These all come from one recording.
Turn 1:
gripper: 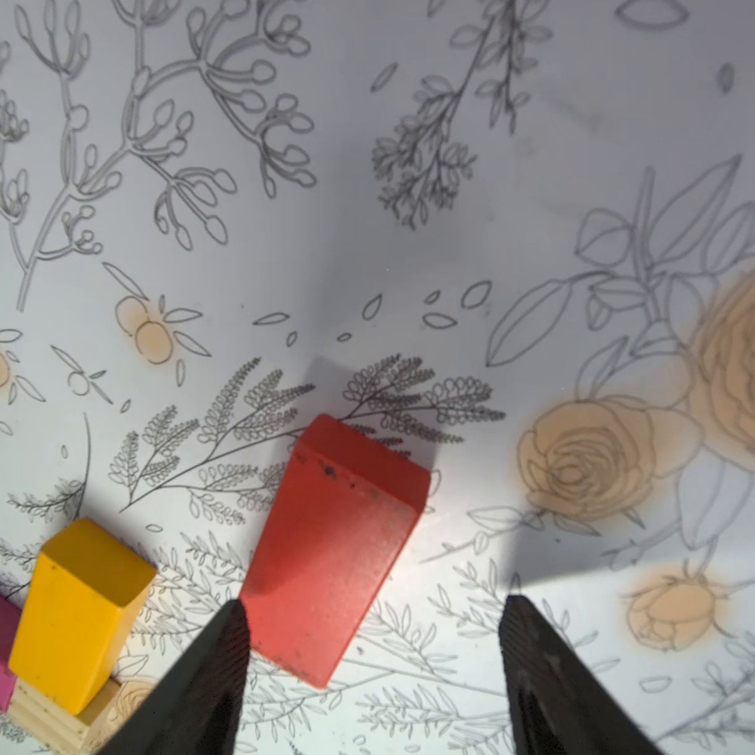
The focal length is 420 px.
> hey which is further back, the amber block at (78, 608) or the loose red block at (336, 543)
the amber block
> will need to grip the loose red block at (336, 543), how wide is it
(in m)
0.029m
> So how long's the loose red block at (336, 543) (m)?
0.059m
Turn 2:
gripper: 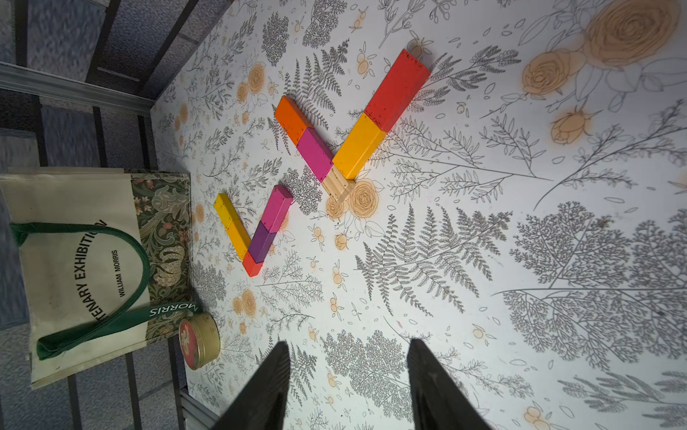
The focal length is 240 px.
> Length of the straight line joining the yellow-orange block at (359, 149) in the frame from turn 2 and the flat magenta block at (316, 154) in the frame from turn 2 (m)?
0.060m
